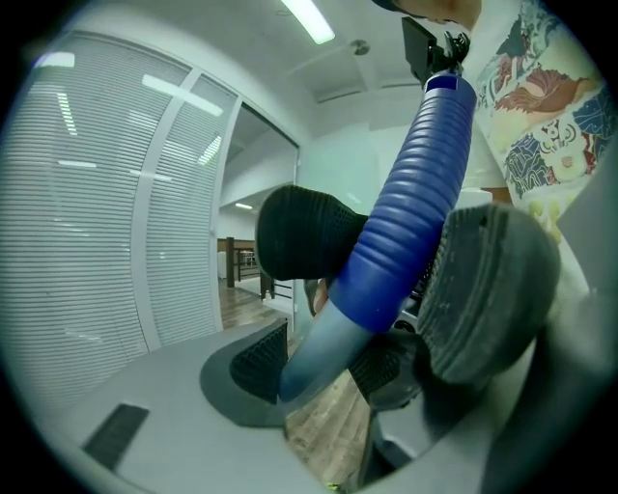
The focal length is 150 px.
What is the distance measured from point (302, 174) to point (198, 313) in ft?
5.87

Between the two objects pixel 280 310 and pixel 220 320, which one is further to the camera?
pixel 280 310

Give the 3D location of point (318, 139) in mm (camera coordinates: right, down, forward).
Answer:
(55, -1370, 1596)

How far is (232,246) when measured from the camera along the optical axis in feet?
11.67

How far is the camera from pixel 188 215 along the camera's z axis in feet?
2.53

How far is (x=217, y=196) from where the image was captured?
93.1 centimetres

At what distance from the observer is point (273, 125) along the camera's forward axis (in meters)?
1.32

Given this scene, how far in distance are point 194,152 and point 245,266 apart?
13.121ft

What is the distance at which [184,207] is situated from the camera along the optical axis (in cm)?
74.4

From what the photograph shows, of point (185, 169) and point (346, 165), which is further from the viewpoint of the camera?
point (346, 165)

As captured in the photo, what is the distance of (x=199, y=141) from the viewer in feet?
2.43

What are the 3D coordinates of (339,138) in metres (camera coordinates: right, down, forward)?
(0.300, -1.279, 1.461)

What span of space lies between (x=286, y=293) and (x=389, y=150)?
2864 millimetres

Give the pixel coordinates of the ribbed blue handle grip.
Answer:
(410, 213)

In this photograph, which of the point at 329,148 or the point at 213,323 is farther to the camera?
the point at 329,148

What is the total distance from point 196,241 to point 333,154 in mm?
1603

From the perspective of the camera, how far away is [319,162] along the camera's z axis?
63.15 inches

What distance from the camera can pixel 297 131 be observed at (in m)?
1.63
